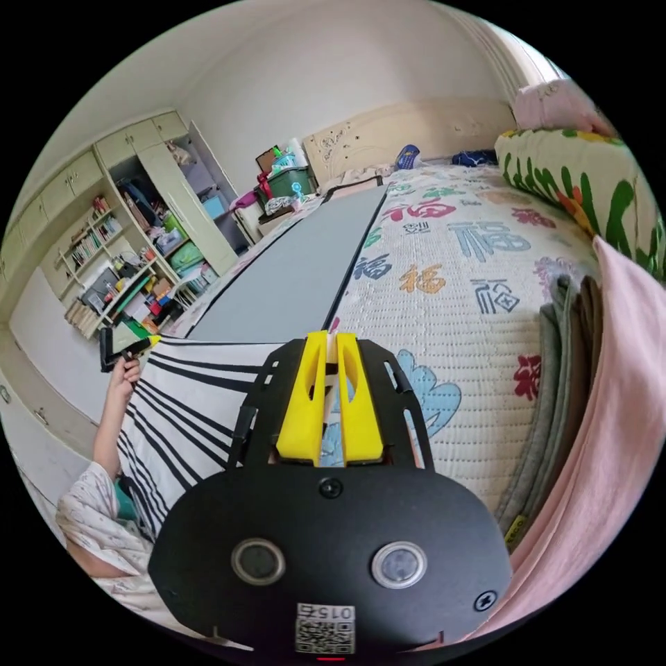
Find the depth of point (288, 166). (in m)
Roughly 2.062 meters.
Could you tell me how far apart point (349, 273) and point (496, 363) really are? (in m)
Roughly 0.385 meters.
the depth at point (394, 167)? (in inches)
Roughly 70.1 inches.
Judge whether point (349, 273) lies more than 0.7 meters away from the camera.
No.
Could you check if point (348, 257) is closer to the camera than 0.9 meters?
Yes.
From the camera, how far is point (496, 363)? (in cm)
Roughly 21.0 centimeters.
